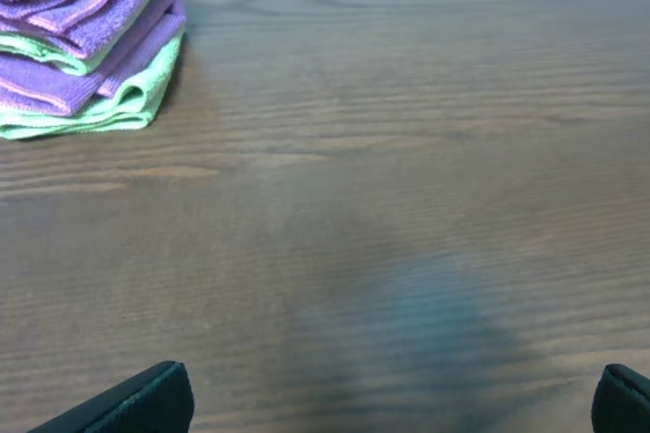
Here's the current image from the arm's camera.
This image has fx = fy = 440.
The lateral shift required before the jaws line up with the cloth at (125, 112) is 19.0 cm left.
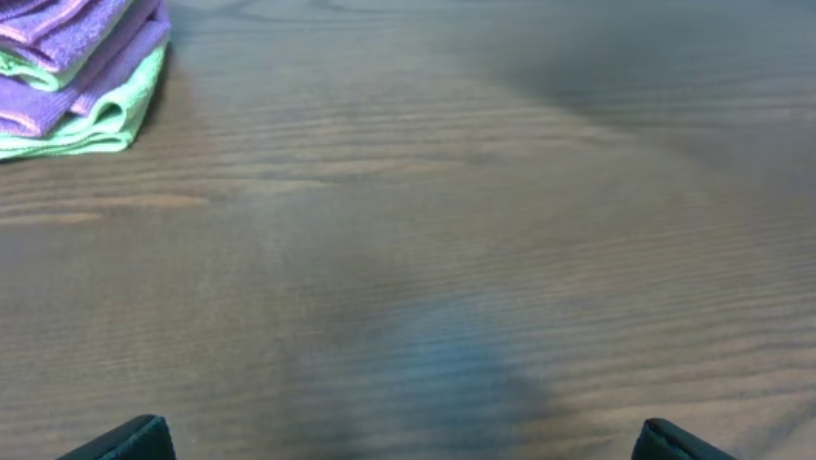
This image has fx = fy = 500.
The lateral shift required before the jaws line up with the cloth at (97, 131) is 18.9 cm left.
